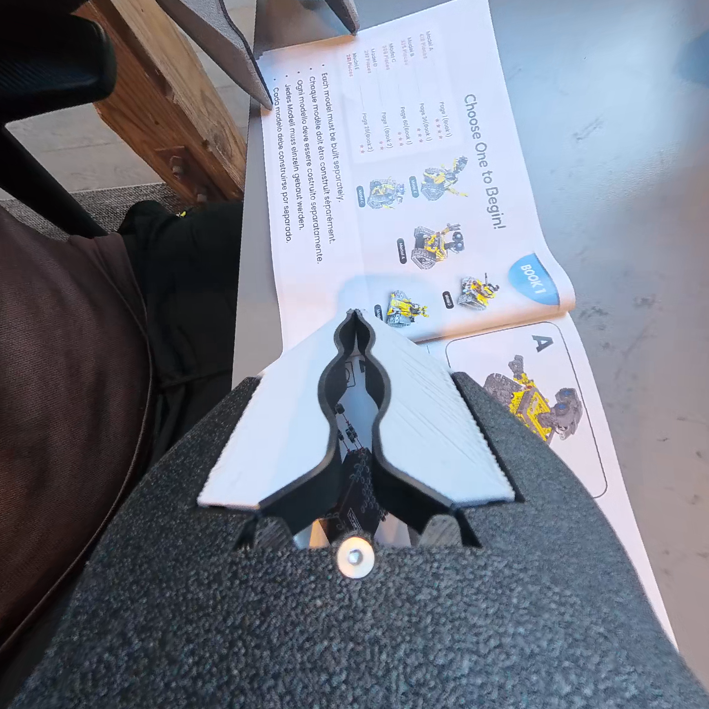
The depth gap between the point at column 596, row 241 and the farther wooden beam at column 158, row 96 is 50.6 cm.
Out of the point at column 346, row 20 and the table at column 623, row 168, closest to the camera is the table at column 623, row 168.
From the booklet at column 391, row 147 to the table at column 623, row 168 it is 11.0 cm.
Taking depth into account, the wooden beam at column 158, row 96 and the point at column 233, row 27 are 70.5 cm apart.
As the crow flies, the point at column 596, row 241 to the point at column 612, row 56 is 10.1 cm.
Looking through the camera, the point at column 397, row 448 is about 7.5 cm away.
The distance from the camera to the booklet at column 391, row 147 is 16.6 cm.
